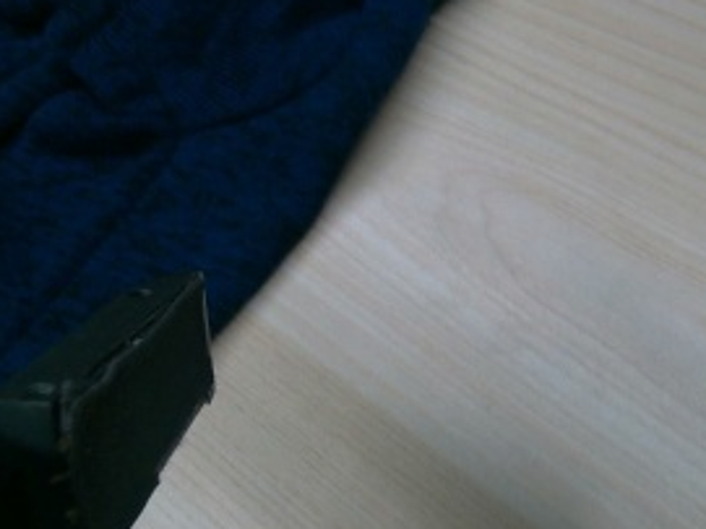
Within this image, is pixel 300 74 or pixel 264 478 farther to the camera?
pixel 300 74

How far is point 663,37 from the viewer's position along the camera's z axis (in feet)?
0.611

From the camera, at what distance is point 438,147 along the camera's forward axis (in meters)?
0.178

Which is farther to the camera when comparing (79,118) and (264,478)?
(79,118)

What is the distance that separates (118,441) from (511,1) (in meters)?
0.198

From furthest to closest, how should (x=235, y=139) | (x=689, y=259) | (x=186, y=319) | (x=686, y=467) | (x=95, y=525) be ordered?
1. (x=235, y=139)
2. (x=689, y=259)
3. (x=686, y=467)
4. (x=186, y=319)
5. (x=95, y=525)

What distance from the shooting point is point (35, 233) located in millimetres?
172

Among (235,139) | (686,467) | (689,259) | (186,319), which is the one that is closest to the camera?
(186,319)

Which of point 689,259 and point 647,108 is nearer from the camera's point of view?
point 689,259

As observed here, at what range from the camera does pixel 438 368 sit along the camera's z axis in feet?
0.483

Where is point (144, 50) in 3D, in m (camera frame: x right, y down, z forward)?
(-0.063, -0.065, 0.180)

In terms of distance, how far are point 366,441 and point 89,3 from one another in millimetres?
159

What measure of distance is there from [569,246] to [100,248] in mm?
132

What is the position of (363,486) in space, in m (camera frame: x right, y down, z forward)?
(0.003, 0.054, 0.138)

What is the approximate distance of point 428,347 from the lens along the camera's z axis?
15.0cm

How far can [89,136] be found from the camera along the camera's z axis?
179 millimetres

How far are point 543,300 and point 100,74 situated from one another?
0.149m

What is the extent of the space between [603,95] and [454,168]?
57mm

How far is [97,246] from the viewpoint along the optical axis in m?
0.166

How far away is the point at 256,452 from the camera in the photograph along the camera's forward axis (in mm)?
145

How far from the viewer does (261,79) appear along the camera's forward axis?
6.88 inches

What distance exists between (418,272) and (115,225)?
0.086m

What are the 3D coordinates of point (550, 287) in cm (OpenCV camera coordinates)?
(5.5, 0.7, 15.2)
